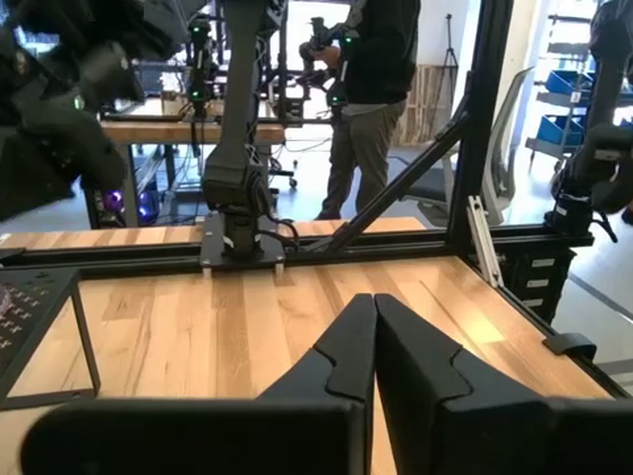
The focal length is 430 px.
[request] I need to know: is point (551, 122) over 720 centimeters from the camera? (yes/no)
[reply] No
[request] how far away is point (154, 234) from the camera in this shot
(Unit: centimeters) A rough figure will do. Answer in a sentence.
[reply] Relative to the camera, point (154, 234) sits at a depth of 81 centimeters.
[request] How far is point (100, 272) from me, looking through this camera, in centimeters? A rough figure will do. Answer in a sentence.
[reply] The distance from the camera to point (100, 272) is 66 centimeters.
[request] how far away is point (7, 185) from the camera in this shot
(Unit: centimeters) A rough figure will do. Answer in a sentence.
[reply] Measured from the camera, point (7, 185) is 28 centimeters away.
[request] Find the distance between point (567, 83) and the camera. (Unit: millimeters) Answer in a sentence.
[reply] Measured from the camera, point (567, 83) is 3878 millimeters away.
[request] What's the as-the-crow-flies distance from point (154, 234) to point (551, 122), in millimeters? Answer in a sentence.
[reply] The distance of point (154, 234) from point (551, 122) is about 4049 millimeters.
